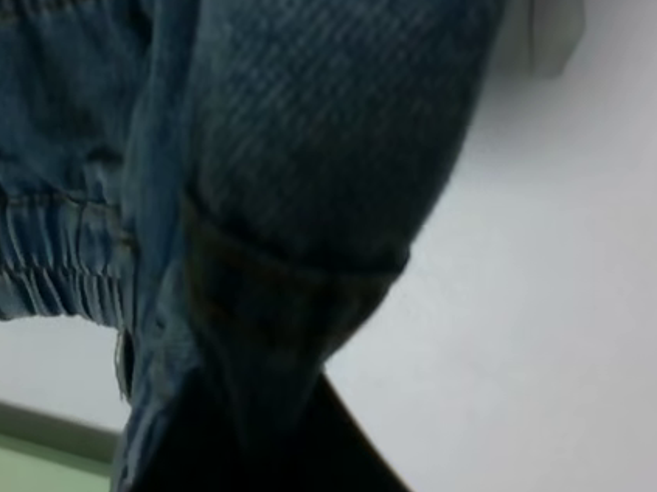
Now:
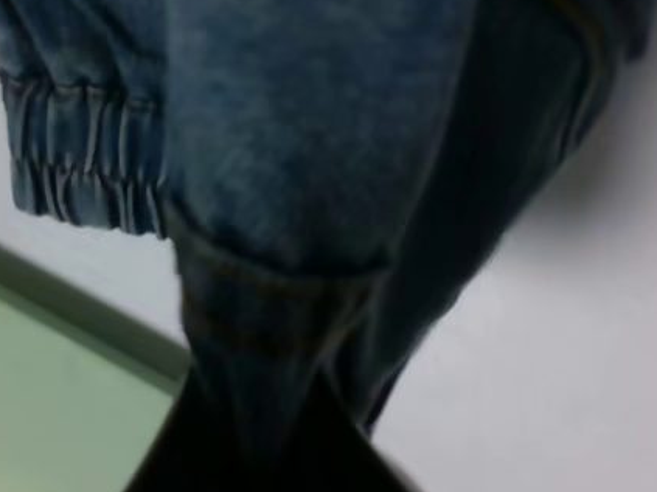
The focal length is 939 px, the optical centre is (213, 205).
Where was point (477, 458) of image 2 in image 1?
hidden
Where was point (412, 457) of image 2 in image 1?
hidden
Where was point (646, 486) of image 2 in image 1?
[484, 450]
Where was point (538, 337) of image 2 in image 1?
[370, 348]
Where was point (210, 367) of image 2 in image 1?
on the gripper
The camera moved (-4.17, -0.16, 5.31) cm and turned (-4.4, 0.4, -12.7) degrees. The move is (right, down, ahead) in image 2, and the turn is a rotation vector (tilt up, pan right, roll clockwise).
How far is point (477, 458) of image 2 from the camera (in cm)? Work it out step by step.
Same point in image 1: hidden, so can't triangulate
Depth ≈ 24.0 cm
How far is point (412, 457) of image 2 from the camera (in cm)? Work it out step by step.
Same point in image 1: hidden, so can't triangulate
Depth ≈ 24.7 cm
